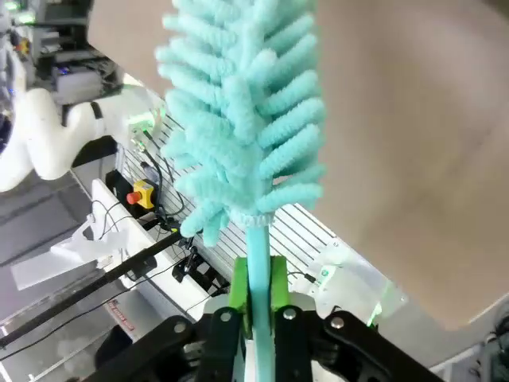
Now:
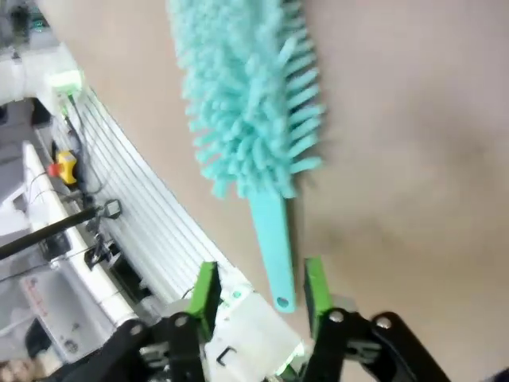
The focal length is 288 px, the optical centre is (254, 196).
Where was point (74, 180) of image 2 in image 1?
[152, 205]
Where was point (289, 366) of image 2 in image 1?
[373, 323]
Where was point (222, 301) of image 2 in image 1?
[314, 279]
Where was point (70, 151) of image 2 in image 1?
[144, 180]
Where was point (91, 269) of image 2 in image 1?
[180, 281]
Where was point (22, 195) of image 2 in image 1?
[90, 227]
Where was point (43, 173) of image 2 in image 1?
[117, 203]
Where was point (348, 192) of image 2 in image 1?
[413, 176]
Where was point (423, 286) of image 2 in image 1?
[463, 226]
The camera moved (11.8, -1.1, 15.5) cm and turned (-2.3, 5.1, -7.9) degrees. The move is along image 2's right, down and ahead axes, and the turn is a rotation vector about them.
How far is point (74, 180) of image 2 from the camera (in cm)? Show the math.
In image 1: (152, 205)
Lens distortion: too large to triangulate
Estimated depth: about 76.0 cm
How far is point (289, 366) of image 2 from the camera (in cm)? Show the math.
In image 1: (373, 323)
Lens distortion: too large to triangulate
Estimated depth: about 47.6 cm
